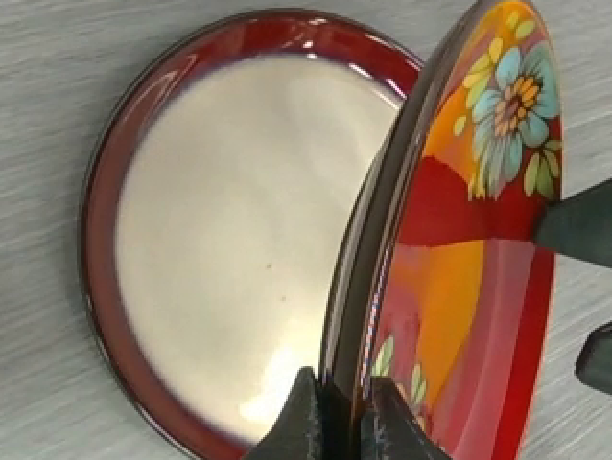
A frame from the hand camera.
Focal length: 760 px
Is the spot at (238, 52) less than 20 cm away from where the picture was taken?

no

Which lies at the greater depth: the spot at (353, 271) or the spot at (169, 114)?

the spot at (169, 114)

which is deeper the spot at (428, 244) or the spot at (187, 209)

the spot at (187, 209)

